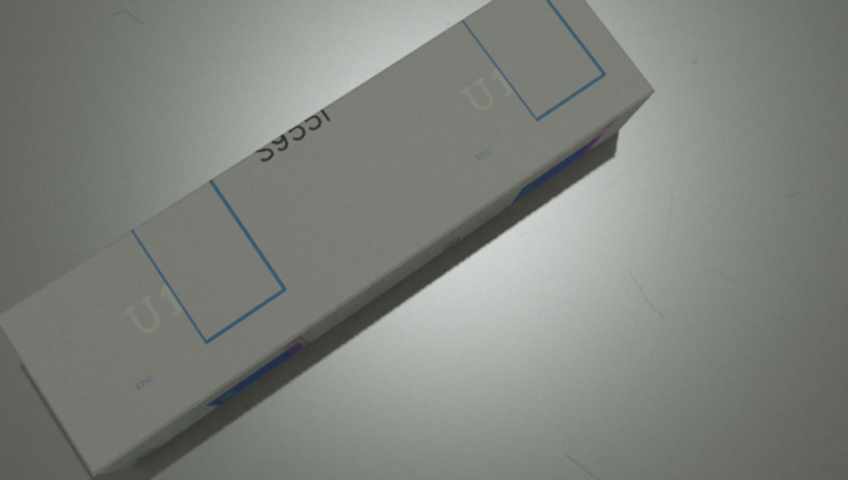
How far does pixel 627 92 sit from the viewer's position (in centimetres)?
24.3

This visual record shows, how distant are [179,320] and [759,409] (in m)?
0.178

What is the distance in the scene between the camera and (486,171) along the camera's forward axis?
235mm

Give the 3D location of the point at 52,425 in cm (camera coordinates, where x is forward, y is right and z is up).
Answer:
(25.0, -11.1, -5.5)

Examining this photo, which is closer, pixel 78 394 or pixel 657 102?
pixel 78 394

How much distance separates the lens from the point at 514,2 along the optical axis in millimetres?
246

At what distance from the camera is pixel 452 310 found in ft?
0.866

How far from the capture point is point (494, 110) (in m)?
0.239

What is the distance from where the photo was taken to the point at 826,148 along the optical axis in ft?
0.926

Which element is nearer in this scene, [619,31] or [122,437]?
[122,437]

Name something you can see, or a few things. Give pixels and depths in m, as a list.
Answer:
- box (318,224): 0.229 m

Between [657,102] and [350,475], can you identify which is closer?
[350,475]

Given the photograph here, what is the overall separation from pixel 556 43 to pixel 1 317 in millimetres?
170

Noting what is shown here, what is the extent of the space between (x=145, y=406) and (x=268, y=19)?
0.436 ft

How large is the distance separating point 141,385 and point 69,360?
20mm

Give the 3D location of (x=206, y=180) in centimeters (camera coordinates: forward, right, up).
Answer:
(26.7, -6.9, 1.9)

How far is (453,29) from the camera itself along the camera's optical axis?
0.797 feet

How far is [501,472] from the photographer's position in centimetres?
25.6
